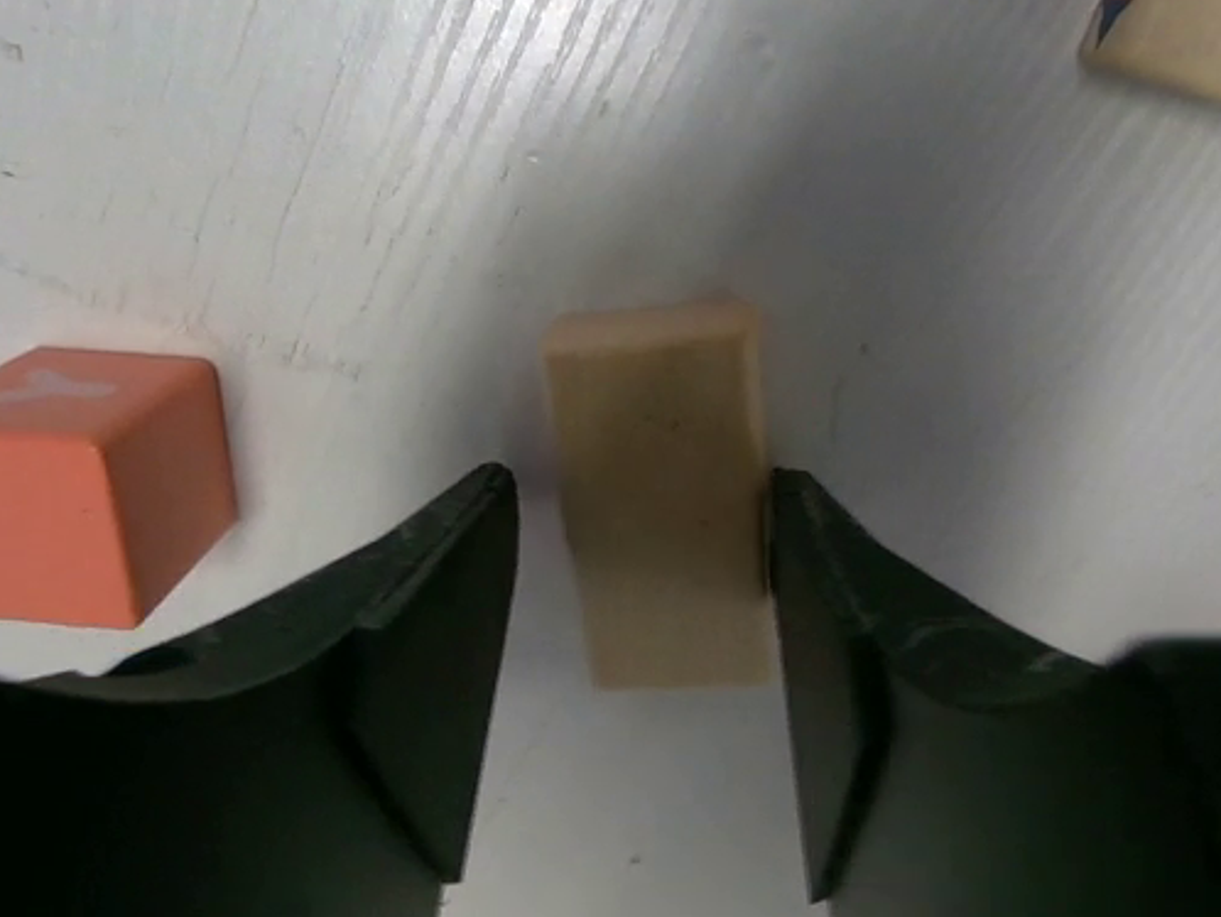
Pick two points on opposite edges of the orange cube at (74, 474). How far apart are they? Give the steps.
True span ≈ 4.1 cm
Edge pixels: (74, 349), (74, 626)
Span in the image = 626 - 349 = 277 px
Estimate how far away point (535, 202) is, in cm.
13.6
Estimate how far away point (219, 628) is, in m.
0.085
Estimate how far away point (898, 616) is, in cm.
8.6
